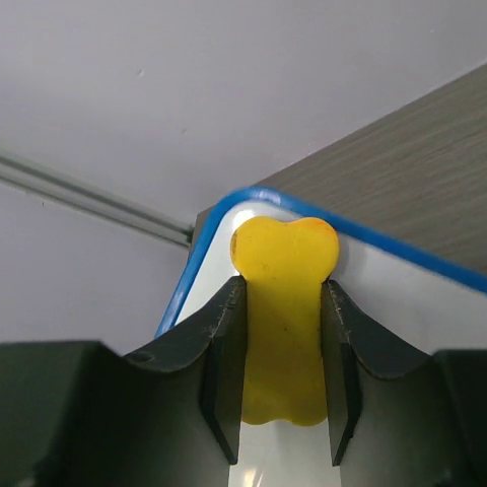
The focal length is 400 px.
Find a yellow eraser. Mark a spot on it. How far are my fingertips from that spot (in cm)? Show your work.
Where the fingertips would meet: pixel (286, 291), depth ≈ 14.9 cm
Yellow eraser: pixel (284, 261), depth ≈ 13.2 cm
Forward = object depth − fingertip depth = 13.2 − 14.9 = -1.7 cm
Right of the fingertips ≈ 0.0 cm
Down from the fingertips ≈ -1.2 cm
Total distance = √(forward² + right² + down²) = √((-1.7)² + 0.0² + (-1.2)²) = 2.1 cm
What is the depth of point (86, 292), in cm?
50.4
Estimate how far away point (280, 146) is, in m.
0.408
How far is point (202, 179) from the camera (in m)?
0.480
